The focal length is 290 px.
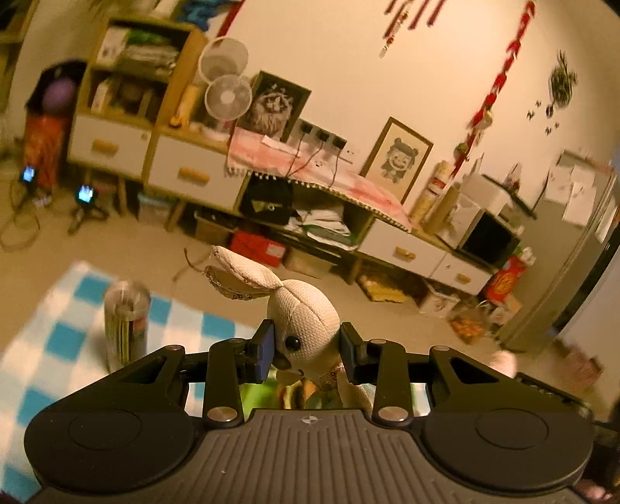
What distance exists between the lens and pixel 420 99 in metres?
1.191

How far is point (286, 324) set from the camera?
14.3 cm

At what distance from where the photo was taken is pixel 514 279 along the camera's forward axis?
158.2 cm

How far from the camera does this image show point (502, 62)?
107.0 cm

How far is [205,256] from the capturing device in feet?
3.574

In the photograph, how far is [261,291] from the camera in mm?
154

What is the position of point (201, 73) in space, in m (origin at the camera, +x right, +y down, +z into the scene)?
(-0.431, -0.757, 0.924)

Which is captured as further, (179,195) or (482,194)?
(482,194)

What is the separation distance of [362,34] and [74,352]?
1447 millimetres

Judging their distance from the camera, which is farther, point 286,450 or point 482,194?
point 482,194

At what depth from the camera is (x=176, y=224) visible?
109.3cm

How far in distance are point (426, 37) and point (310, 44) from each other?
0.584m

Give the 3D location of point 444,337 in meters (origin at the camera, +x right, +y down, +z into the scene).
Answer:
(0.736, 0.411, 1.423)

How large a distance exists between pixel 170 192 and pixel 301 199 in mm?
541

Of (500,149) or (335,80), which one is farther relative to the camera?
(500,149)

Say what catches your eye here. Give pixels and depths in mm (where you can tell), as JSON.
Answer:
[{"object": "cream knitted rabbit toy", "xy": [302, 322], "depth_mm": 140}, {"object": "clear cylinder container", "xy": [126, 322]}, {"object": "long wooden cabinet", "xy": [194, 175], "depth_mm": 967}]

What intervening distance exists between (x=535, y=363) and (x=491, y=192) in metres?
1.595

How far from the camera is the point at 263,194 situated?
104.6 cm
